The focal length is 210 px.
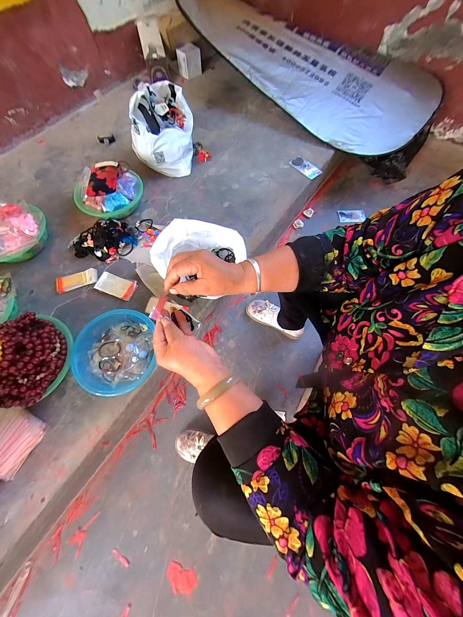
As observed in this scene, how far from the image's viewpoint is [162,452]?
27.36 inches

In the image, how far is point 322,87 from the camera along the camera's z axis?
1.016 meters

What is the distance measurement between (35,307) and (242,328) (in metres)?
0.706

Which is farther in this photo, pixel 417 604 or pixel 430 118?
pixel 430 118

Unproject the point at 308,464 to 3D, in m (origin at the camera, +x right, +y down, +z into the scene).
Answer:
(0.092, 0.185, 0.245)

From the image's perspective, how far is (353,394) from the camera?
0.251 m

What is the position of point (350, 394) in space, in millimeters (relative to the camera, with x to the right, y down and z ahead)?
(147, 107, 256)

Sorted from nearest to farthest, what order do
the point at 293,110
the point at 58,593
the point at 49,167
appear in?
the point at 58,593, the point at 49,167, the point at 293,110

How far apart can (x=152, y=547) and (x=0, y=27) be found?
6.173 ft

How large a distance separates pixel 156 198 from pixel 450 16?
5.346 ft

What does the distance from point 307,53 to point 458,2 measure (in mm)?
653

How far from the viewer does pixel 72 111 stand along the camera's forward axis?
42.63 inches

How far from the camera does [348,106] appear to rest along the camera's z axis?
100.5 centimetres

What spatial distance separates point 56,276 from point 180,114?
2.726ft

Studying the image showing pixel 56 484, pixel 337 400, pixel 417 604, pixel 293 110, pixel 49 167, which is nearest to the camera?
pixel 417 604

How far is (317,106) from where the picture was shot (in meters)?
0.989

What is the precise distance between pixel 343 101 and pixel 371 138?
242mm

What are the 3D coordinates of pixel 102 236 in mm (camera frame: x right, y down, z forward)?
(-439, -247, 705)

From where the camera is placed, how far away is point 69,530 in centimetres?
62.1

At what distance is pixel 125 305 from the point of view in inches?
26.81

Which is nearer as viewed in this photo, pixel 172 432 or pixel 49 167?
pixel 172 432

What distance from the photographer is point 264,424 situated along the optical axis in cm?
25.9

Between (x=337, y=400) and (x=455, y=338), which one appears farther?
(x=337, y=400)
